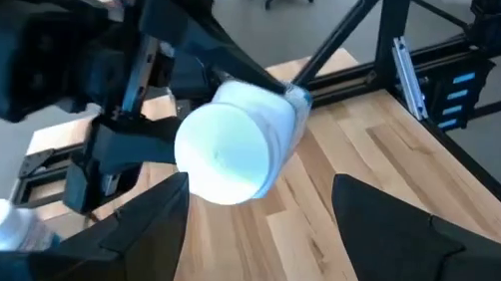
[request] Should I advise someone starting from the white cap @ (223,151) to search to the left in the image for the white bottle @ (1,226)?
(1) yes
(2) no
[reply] 1
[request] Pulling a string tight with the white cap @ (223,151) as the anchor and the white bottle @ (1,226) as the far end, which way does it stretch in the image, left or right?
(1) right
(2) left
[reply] 2
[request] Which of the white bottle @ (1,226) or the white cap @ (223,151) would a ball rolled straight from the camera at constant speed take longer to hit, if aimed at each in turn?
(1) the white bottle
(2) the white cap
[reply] 1
